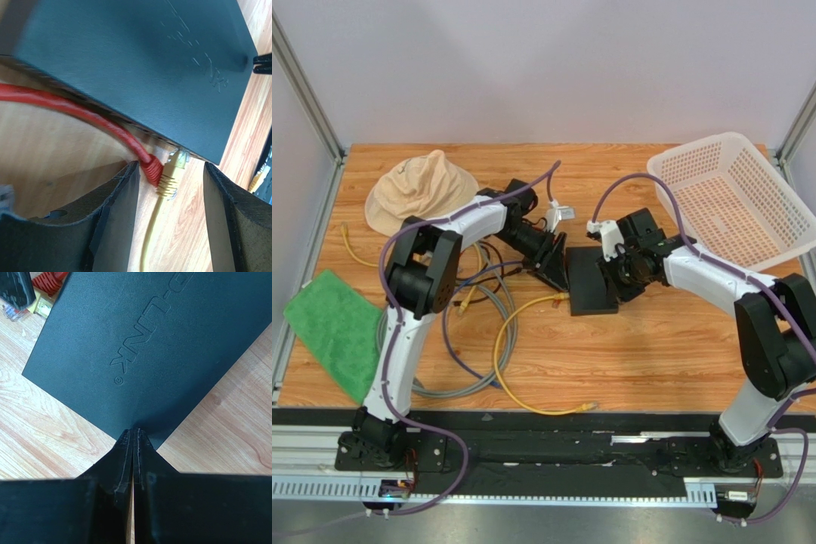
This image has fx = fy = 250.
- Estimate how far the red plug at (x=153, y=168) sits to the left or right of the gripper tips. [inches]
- left 0.5 in
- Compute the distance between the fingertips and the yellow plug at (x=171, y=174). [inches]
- roughly 0.6 in
